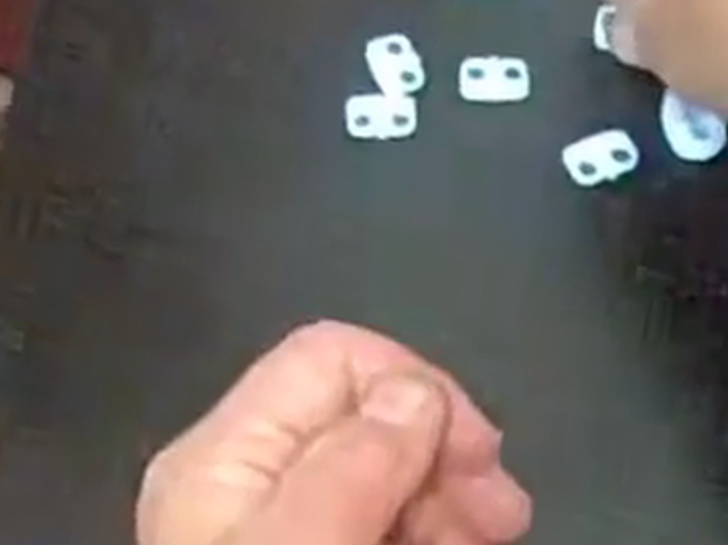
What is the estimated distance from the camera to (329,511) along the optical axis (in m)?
0.29

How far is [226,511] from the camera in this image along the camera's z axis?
0.29 meters

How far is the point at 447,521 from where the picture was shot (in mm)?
333

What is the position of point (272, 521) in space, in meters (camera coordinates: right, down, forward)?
(-0.017, 0.047, 0.290)

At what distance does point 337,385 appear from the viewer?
0.31 metres

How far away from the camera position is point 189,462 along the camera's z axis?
301 millimetres

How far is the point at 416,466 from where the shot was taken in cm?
29.6

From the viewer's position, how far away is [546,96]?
1.399 feet

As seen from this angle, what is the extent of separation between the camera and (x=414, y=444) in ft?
0.97

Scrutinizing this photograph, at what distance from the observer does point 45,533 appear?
39.5cm
